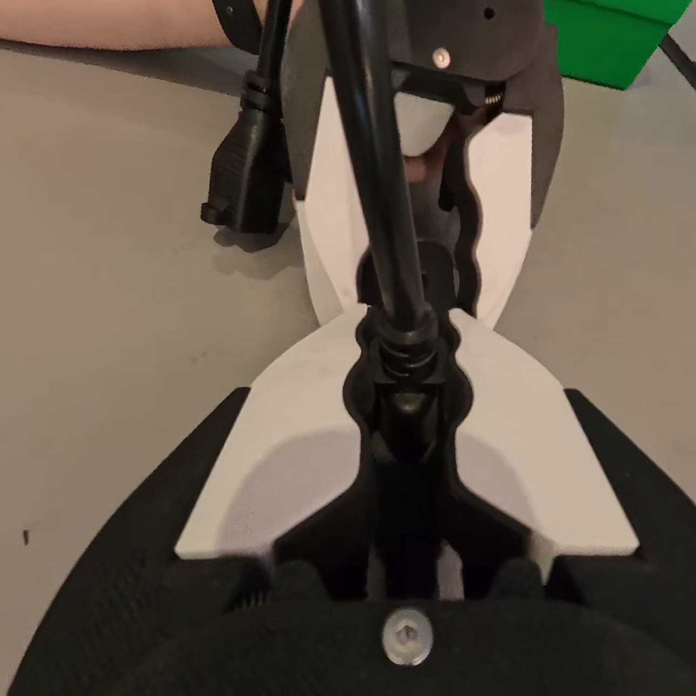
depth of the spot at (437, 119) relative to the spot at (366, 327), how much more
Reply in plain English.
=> The depth of the spot at (437, 119) exceeds that of the spot at (366, 327) by 0.050 m.
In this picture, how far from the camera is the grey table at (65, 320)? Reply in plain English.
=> Along the camera's viewing axis, the grey table at (65, 320) is 0.191 m out.
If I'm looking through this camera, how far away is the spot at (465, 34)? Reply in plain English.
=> The spot at (465, 34) sits 0.138 m from the camera.
